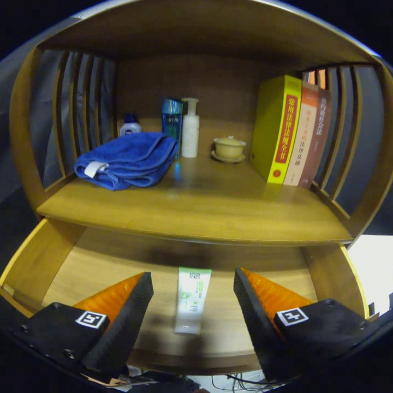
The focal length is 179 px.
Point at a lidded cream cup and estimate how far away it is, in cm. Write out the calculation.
Location: (229, 150)
Opposite edges: (212, 147), (244, 151)
Size in pixels = √((244 − 212)² + (151 − 147)²) = 32 px
True size ≈ 8.5 cm
Depth = focal length × true size ÷ size in pixels = 179 × 8.5 ÷ 32 = 47.5 cm
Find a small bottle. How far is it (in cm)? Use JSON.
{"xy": [130, 126], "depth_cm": 45.4}
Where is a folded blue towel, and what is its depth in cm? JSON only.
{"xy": [128, 160], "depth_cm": 29.8}
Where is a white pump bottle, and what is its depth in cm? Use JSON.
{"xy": [190, 128], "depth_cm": 45.0}
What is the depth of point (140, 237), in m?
0.380
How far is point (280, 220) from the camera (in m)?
0.247
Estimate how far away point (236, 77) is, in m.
0.384
